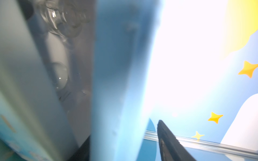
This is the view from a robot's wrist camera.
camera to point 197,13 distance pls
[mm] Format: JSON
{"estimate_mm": 346}
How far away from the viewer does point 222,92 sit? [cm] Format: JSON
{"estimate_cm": 44}
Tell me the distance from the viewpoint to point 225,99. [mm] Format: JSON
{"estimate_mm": 452}
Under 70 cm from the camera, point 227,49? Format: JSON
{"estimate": true}
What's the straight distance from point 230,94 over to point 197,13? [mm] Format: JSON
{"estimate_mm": 401}
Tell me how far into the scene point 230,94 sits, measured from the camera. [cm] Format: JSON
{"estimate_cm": 44}
